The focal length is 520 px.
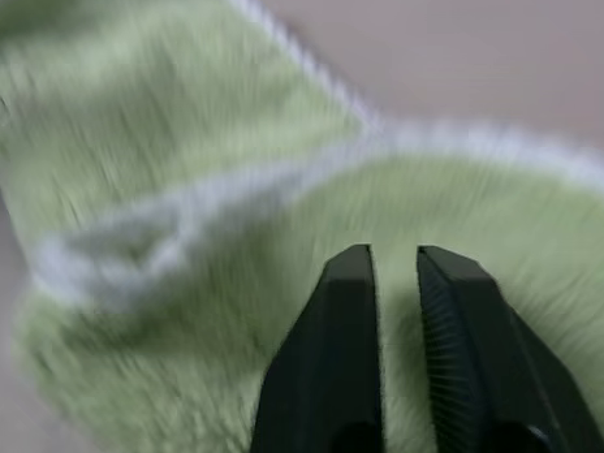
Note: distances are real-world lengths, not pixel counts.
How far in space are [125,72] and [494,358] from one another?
0.14 m

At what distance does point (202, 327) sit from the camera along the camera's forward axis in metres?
0.09

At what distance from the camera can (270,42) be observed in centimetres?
16.8

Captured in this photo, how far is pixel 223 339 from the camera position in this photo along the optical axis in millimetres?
90

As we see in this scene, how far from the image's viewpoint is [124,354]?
0.269 ft

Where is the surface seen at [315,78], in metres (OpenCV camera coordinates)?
(0.004, -0.045, 0.156)

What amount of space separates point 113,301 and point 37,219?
0.06m

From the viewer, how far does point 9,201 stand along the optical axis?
0.449ft

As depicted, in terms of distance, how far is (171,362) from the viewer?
0.08 metres

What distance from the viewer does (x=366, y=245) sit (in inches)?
3.48

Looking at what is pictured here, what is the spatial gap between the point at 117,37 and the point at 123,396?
0.425ft

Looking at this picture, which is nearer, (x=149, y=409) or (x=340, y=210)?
(x=149, y=409)

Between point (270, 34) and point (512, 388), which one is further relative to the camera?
point (270, 34)

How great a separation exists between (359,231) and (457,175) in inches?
0.99

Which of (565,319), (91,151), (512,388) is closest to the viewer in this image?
(512,388)

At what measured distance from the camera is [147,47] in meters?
0.17

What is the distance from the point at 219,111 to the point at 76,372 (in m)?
0.09

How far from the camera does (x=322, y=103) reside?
14.9cm

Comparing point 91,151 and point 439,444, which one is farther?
point 91,151

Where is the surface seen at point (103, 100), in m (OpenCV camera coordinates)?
(-0.057, -0.037, 0.152)

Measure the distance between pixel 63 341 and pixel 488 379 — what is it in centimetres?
6.3

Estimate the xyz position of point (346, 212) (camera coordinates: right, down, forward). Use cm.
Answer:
(1.0, -0.3, 11.6)

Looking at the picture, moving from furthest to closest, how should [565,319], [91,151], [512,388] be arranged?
[91,151]
[565,319]
[512,388]
